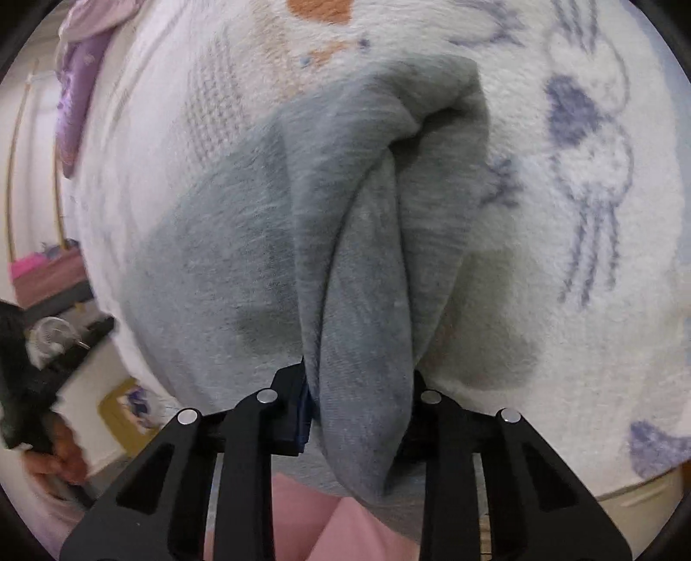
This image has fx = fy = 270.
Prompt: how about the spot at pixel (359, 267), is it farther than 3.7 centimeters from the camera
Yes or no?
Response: yes

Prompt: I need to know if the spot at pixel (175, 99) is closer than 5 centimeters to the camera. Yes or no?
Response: no

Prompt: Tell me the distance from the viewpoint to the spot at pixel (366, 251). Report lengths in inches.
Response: Roughly 2.6 inches.

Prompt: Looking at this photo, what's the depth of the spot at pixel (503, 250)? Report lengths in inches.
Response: The spot at pixel (503, 250) sits about 2.6 inches away.

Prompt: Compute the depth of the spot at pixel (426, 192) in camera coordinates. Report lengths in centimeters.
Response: Somewhere near 6.4 centimeters.

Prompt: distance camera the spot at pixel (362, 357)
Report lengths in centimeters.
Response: Depth: 6.9 centimeters.

